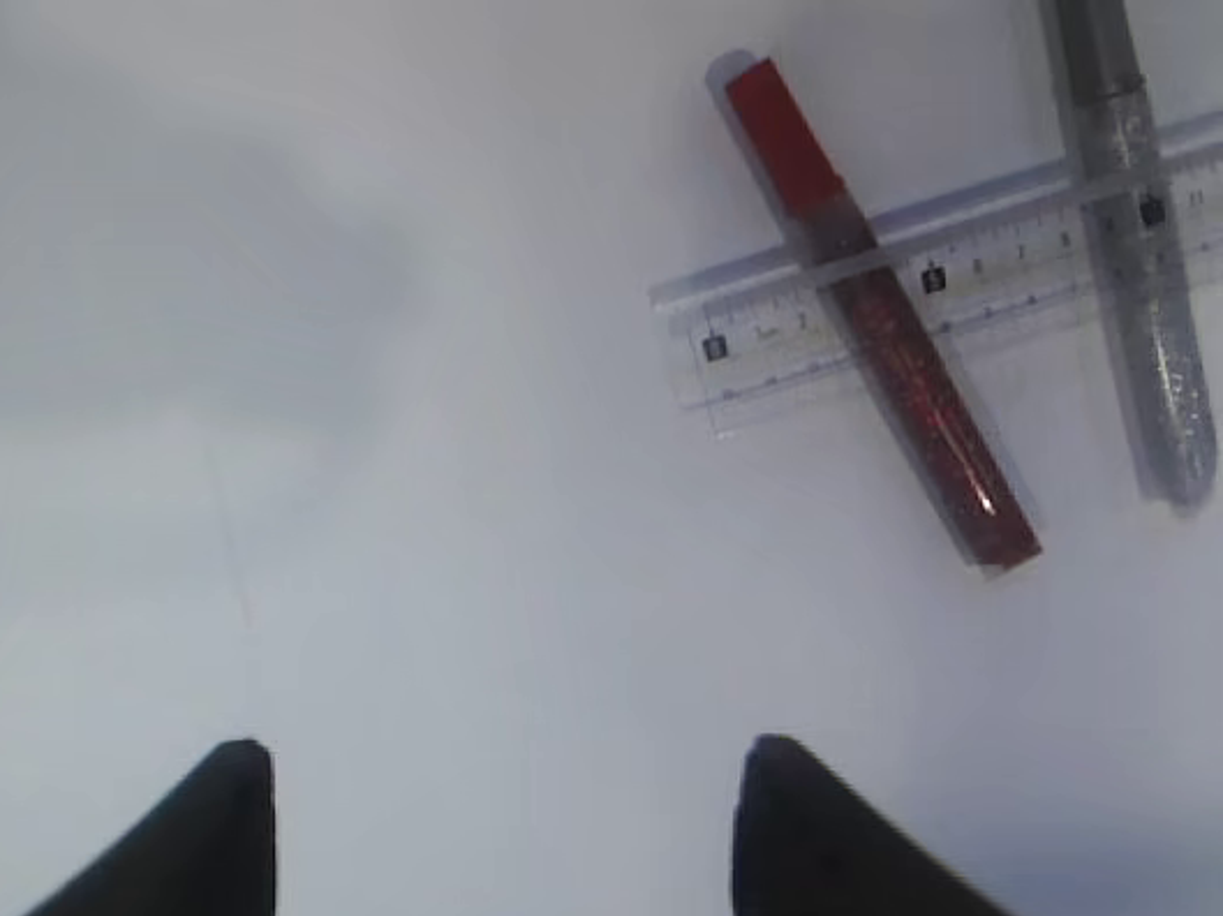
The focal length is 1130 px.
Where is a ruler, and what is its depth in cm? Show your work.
Position in the image: (988, 255)
Edge pixels: (932, 198), (980, 353)
Apparent span = sqrt((980 - 932)^2 + (353 - 198)^2) = 162 px
Actual span ≈ 3.7 cm
Depth = focal length * actual span / apparent span = 1130 * 3.7 / 162 = 25.8 cm
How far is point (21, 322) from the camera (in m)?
0.259
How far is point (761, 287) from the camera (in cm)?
25.1
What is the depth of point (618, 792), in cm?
28.5
